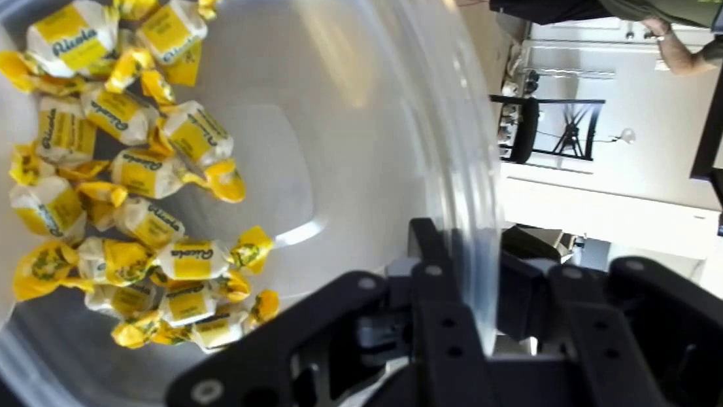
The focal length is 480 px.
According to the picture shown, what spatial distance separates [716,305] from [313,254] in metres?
0.147

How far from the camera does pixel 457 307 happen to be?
103mm

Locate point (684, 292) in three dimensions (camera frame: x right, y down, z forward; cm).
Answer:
(7.6, 2.1, 11.4)

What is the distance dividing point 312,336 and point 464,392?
36 millimetres

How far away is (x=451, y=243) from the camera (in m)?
0.154

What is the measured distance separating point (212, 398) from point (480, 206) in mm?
94

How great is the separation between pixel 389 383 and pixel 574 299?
0.172 ft

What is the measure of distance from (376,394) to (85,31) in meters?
0.157

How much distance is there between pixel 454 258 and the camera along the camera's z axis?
0.150 metres

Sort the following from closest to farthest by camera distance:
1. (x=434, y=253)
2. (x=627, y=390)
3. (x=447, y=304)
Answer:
(x=627, y=390)
(x=447, y=304)
(x=434, y=253)

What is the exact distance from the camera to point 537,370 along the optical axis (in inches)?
3.63

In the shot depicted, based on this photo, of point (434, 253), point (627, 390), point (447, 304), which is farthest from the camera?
point (434, 253)

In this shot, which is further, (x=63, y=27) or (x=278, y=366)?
(x=63, y=27)

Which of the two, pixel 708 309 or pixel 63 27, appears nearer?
pixel 708 309

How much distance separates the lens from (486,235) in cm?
14.6

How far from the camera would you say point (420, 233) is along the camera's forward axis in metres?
0.156

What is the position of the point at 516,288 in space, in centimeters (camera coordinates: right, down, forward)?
(3.9, 2.1, 12.1)

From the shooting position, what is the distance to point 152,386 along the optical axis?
21.3 centimetres

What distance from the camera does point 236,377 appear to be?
8.8 centimetres

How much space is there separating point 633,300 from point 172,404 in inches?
4.11

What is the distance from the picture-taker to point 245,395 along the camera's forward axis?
8.4 centimetres

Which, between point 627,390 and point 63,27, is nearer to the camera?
point 627,390

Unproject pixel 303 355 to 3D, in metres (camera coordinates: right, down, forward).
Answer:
(-0.012, 0.031, 0.097)
